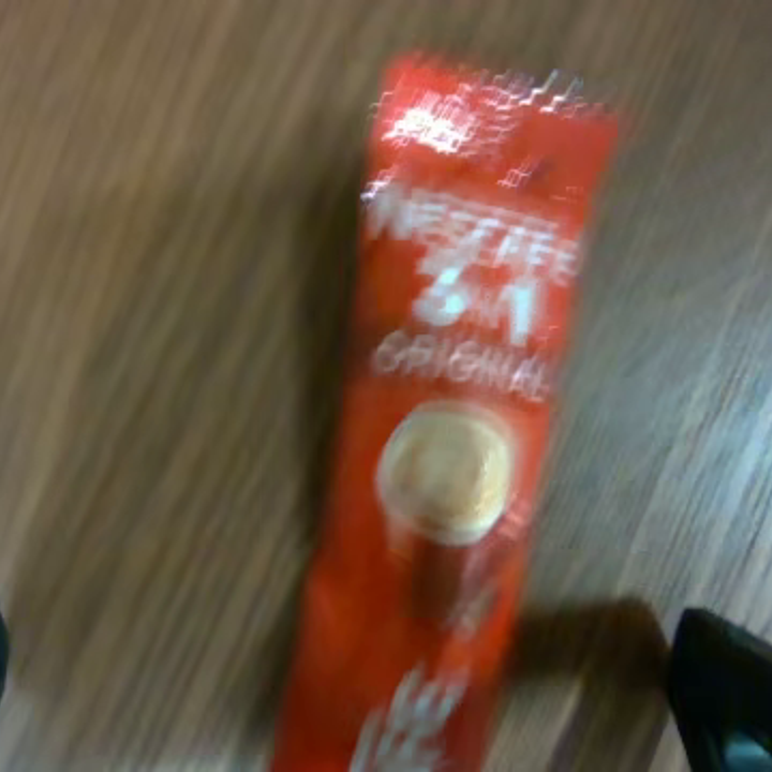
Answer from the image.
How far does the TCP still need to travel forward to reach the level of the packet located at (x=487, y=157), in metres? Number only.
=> 0.024
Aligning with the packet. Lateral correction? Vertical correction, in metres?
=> 0.020 to the right and 0.060 up
